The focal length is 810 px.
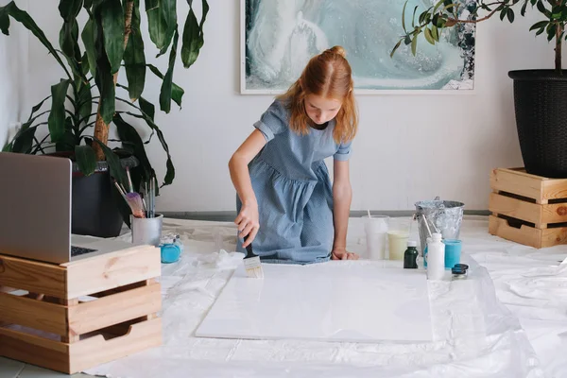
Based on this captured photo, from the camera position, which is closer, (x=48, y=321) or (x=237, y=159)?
(x=48, y=321)

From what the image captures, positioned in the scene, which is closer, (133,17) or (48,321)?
(48,321)

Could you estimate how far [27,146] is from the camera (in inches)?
123

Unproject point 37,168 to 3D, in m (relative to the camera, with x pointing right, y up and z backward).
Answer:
(-0.52, 0.04, -1.71)

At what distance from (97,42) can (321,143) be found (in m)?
0.89

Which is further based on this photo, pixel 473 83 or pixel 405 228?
pixel 473 83

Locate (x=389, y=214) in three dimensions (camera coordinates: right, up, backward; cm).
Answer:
(49, -11, -372)

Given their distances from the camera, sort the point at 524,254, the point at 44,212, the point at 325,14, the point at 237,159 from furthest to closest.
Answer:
the point at 325,14
the point at 524,254
the point at 237,159
the point at 44,212

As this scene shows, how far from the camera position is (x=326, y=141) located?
267 centimetres

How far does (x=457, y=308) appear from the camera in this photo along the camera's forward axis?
2148mm

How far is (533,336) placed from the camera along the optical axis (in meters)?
2.11

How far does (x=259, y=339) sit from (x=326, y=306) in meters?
0.26

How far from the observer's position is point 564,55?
3.69m

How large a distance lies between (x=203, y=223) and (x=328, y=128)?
3.35ft

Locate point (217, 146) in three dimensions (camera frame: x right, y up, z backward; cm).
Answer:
(-30, 19, -367)

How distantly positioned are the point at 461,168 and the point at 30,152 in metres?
1.89

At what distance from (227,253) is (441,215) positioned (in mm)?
729

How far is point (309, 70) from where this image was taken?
2.50 meters

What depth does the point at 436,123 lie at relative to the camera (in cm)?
370

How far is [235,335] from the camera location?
194 cm

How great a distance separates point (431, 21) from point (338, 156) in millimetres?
862

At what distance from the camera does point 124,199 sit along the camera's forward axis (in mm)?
3125

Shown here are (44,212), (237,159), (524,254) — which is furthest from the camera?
(524,254)
